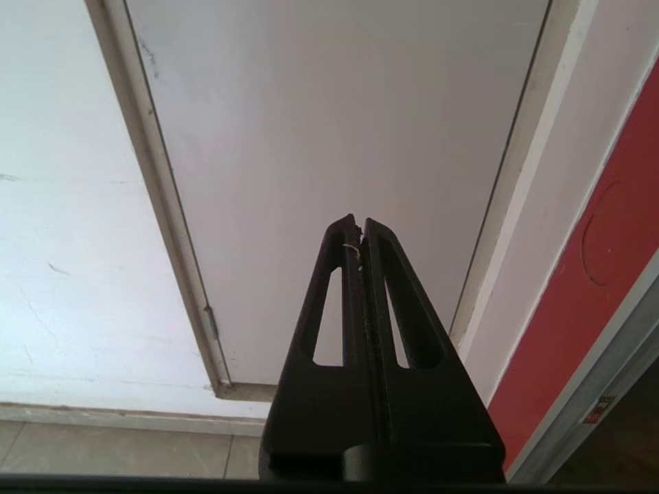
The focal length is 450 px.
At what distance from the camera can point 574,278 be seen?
64.9 cm

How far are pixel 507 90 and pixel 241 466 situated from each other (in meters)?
1.025

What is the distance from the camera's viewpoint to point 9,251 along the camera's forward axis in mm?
763

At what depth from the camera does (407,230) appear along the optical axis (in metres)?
0.726

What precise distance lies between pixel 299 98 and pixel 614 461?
0.817 meters

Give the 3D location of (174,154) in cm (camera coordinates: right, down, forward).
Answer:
(-22.9, -13.6, 64.6)

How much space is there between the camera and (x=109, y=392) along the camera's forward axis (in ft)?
3.530

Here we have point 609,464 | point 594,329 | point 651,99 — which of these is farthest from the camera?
point 609,464

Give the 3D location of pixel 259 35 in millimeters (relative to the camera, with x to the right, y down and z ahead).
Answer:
(-86, -255, 532)

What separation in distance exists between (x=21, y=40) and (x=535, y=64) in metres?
0.623

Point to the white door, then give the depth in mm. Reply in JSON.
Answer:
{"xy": [325, 123], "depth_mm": 605}

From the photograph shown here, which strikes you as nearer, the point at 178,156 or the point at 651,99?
the point at 651,99

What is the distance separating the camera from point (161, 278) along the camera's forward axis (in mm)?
791

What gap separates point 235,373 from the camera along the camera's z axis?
3.393 ft

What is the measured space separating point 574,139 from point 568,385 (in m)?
0.349

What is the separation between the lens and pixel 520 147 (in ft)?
2.025

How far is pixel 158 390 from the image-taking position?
105.4cm

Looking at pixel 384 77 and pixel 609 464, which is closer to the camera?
pixel 384 77
